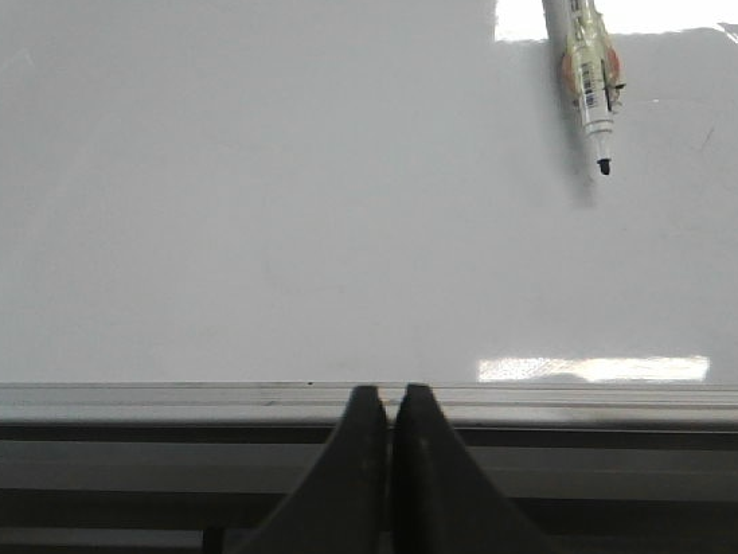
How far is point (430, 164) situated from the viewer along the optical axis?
34.4cm

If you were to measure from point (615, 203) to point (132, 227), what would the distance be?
0.249 metres

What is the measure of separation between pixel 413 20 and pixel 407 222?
0.117 meters

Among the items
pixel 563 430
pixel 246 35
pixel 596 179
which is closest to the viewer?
pixel 563 430

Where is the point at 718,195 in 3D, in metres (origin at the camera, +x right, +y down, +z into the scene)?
(0.175, -0.041, 0.328)

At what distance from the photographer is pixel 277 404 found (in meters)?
0.326

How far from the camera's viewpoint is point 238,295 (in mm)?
339

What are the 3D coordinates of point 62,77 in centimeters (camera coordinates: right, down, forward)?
(-17.1, -11.2, 37.4)

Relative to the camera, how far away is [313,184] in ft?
1.141

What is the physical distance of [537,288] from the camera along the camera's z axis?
12.86 inches

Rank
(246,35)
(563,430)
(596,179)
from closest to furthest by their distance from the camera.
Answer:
1. (563,430)
2. (596,179)
3. (246,35)

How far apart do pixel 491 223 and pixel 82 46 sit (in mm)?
250

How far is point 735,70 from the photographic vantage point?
340 millimetres

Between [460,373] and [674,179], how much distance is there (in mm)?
146

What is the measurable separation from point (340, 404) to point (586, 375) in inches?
4.66

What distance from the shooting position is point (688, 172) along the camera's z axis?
0.331 metres

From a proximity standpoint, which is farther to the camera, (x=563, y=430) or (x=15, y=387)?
(x=15, y=387)

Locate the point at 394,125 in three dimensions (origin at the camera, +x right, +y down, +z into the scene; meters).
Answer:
(0.014, -0.081, 0.351)

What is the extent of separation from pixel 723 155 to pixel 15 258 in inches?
14.50

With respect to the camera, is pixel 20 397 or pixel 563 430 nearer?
pixel 563 430

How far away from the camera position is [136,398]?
0.333 meters

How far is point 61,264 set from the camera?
1.151ft

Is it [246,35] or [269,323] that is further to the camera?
[246,35]
